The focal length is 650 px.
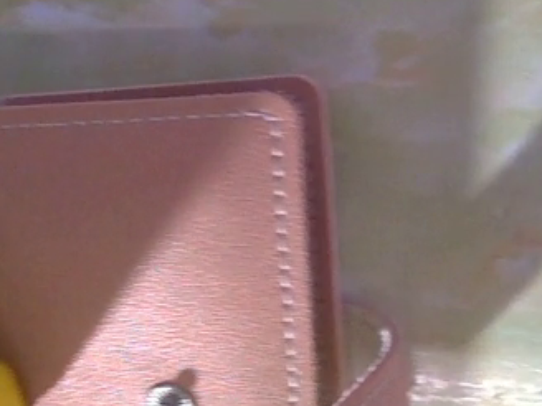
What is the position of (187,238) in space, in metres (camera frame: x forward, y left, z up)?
(0.102, 0.013, -0.006)

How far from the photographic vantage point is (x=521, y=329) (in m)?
0.111

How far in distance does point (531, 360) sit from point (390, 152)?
0.046m

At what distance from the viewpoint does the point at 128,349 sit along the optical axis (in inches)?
4.32

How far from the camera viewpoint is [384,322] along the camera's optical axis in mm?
117

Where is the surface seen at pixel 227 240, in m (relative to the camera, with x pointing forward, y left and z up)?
(0.101, 0.007, -0.006)

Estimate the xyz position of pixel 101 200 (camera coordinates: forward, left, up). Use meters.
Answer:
(0.104, 0.026, 0.000)

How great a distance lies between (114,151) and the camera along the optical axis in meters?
0.102

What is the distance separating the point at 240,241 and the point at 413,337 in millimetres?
40

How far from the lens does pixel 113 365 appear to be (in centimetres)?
11.1

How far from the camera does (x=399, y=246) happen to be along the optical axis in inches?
4.45

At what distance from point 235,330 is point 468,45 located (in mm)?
60

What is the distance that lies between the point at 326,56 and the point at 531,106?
0.035 meters

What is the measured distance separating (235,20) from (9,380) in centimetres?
7.3

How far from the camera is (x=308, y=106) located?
99 mm

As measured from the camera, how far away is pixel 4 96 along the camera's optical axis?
0.124 meters

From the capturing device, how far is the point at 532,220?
0.107 meters

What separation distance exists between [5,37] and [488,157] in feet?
0.289
